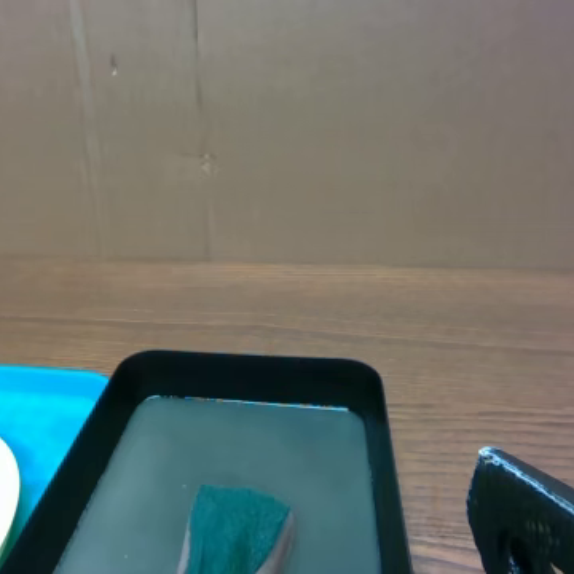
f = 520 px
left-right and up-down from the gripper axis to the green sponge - right 10mm, down 151mm
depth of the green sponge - 259mm
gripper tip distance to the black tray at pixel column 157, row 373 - 303mm
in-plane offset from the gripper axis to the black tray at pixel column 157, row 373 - left 48mm, down 153mm
